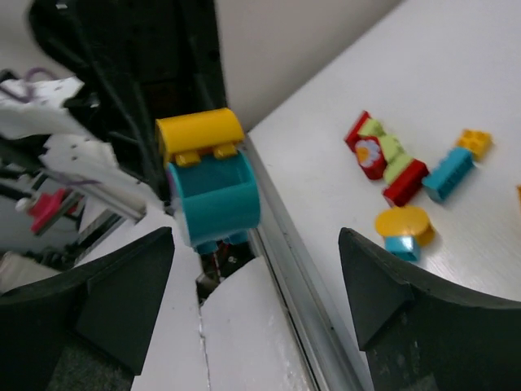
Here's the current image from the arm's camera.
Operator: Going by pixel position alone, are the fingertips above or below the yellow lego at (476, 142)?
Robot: below
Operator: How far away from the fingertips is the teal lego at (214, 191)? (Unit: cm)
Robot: 3.1 cm
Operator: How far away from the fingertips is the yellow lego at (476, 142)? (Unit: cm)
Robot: 36.4 cm
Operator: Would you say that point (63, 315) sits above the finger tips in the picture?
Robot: no
